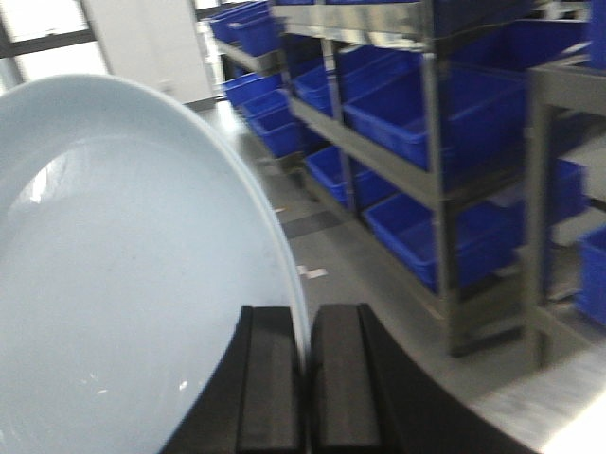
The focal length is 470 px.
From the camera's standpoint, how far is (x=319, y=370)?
9.2 cm

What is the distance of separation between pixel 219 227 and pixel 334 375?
7.9cm

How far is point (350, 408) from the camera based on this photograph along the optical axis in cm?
8.2

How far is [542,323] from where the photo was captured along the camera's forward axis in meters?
1.015

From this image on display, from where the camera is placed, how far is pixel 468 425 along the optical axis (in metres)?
0.069

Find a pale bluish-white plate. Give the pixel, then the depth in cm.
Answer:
(123,275), 16.6 cm

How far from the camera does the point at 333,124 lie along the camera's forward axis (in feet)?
6.449

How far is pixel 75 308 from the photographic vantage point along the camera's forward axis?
16.9cm

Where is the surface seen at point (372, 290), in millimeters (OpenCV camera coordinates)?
(262, 297, 1746)

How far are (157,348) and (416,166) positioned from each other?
1262 mm

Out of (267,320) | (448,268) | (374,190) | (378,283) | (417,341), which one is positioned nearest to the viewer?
(267,320)

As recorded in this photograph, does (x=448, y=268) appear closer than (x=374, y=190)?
Yes

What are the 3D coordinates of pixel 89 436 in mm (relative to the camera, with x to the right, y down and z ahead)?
(-73, 78, 162)

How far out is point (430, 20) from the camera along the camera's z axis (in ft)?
3.481

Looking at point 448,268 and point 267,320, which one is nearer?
point 267,320

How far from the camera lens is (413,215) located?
75.53 inches

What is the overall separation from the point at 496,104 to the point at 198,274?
1.319 metres
